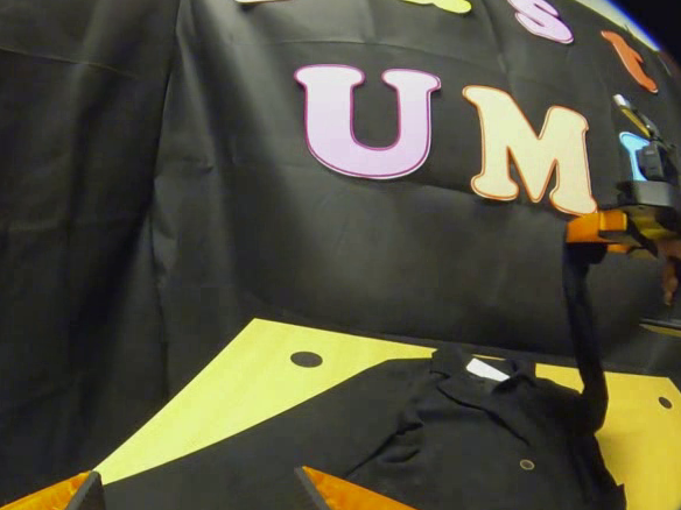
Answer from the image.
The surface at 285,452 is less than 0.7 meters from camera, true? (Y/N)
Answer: Y
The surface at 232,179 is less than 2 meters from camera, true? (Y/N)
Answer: Y
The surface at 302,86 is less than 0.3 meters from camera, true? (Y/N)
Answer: N
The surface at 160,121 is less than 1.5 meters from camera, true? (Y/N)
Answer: Y
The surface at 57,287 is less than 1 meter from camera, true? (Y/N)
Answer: Y
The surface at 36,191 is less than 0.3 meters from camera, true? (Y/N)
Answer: N
